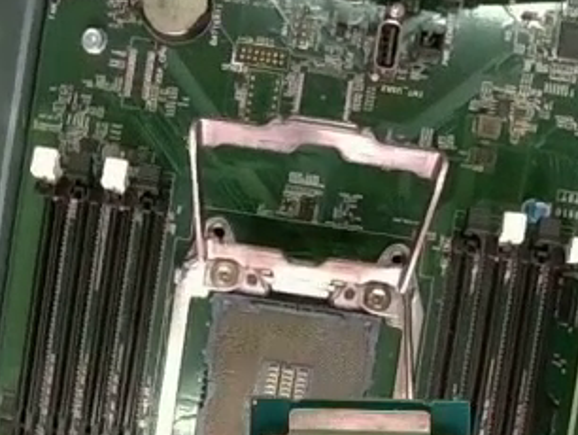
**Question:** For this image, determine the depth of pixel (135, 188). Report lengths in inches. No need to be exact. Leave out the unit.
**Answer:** 9

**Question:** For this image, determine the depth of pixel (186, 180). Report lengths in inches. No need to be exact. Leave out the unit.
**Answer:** 9

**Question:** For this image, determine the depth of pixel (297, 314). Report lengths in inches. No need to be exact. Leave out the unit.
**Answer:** 9

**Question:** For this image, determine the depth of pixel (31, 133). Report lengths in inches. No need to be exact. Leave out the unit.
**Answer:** 9

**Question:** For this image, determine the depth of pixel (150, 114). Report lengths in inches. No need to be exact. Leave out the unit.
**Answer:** 9

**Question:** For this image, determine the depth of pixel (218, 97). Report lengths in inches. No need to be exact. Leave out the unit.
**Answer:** 9

